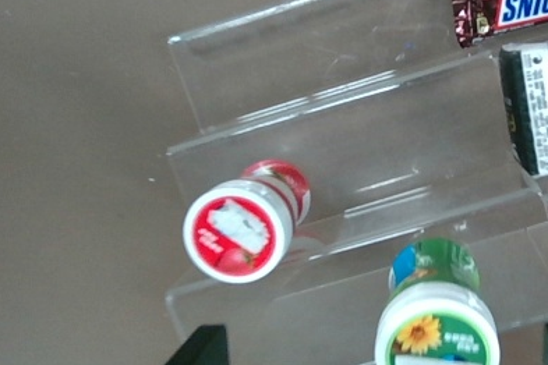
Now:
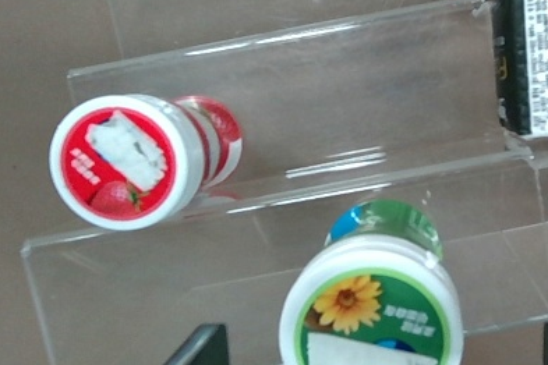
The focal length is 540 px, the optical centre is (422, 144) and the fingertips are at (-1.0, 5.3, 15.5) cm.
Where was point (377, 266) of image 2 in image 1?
[436, 308]
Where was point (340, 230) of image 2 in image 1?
[401, 268]
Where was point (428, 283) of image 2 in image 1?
[472, 316]
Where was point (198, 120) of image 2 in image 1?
[279, 188]
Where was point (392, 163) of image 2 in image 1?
[431, 198]
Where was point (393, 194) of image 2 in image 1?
[437, 232]
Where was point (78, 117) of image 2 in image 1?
[201, 206]
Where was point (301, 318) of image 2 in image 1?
[389, 346]
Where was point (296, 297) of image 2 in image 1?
[384, 333]
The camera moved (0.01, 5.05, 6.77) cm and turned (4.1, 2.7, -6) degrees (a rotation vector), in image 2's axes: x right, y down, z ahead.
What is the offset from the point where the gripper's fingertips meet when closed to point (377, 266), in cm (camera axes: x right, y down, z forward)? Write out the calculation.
Same point in image 1: (436, 308)
Lens distortion: small
Without the rotation = (436, 308) rotated by (-4.1, -2.7, 6) degrees = (391, 351)
Parallax in y = 351 - 266 = 85 px
Pixels from centre = 351 - 144 = 207 px
Depth = (focal length × move down - pixels from centre × move ahead) / parallax = (540 × 5.05 - 207 × 6.77) / 85 = (2727 - 1401.39) / 85 = 1325.61 / 85 = 15.6 cm
Right of the camera = (x - centre x) × depth / focal length = (377 - 422) × 15.6 / 540 = -1.3 cm
Down from the camera = (y - centre y) × depth / focal length = (266 - 144) × 15.6 / 540 = 3.5 cm
From the fingertips = (right, down, depth) - fingertips = (-1.3, 3.5, 15.6) - (-1.0, 5.3, 15.5) = (-0.3, -1.8, 0.1) cm
Would closing now pinch that exact spot? maybe
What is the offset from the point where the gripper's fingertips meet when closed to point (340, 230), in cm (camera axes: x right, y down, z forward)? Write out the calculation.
Same point in image 1: (401, 268)
Lens distortion: small
Without the rotation = (401, 268) rotated by (-4.1, -2.7, 6) degrees = (360, 306)
Parallax in y = 306 - 230 = 76 px
Pixels from centre = 306 - 144 = 162 px
Depth = (focal length × move down - pixels from centre × move ahead) / parallax = (540 × 5.05 - 162 × 6.77) / 76 = (2727 - 1096.74) / 76 = 1630.26 / 76 = 21.5 cm
Right of the camera = (x - centre x) × depth / focal length = (340 - 422) × 21.5 / 540 = -3.3 cm
Down from the camera = (y - centre y) × depth / focal length = (230 - 144) × 21.5 / 540 = 3.4 cm
From the fingertips = (right, down, depth) - fingertips = (-3.3, 3.4, 21.5) - (-1.0, 5.3, 15.5) = (-2.3, -1.9, 6.0) cm
Would closing now pinch that exact spot? no
